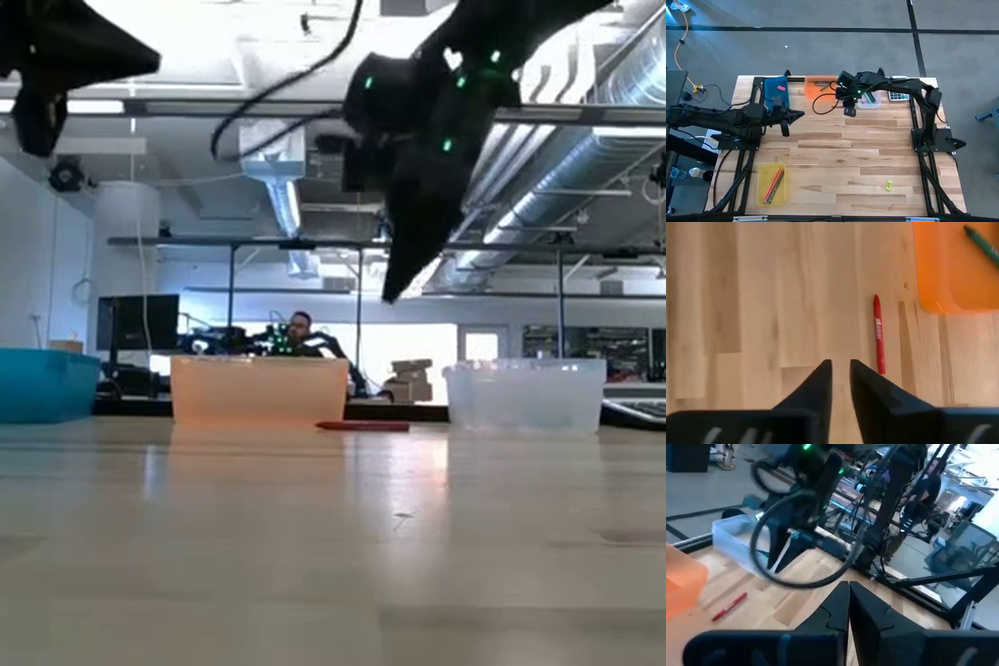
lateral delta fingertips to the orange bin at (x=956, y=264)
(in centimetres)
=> Right by 13.8 cm
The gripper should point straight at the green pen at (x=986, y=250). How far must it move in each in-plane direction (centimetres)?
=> Right by 16.5 cm, then up by 6.5 cm
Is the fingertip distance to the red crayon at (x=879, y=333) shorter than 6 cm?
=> No
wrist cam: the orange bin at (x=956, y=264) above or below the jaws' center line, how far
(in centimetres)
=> Up by 4.9 cm
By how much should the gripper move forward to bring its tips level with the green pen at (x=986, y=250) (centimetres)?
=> 13.8 cm
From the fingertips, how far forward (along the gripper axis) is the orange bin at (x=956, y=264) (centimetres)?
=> 14.0 cm
